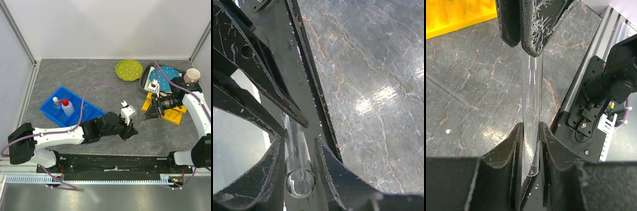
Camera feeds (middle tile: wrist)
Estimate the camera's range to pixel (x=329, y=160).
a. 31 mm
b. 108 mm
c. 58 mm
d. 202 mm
b.

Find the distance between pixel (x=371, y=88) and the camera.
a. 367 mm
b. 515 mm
a.

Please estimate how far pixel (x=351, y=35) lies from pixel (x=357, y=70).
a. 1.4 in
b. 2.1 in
b.

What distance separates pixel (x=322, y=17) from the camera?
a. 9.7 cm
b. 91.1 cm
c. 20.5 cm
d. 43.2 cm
d.

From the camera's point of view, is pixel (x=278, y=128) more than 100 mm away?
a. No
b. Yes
b.

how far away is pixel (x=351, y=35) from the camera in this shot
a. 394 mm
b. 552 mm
a.

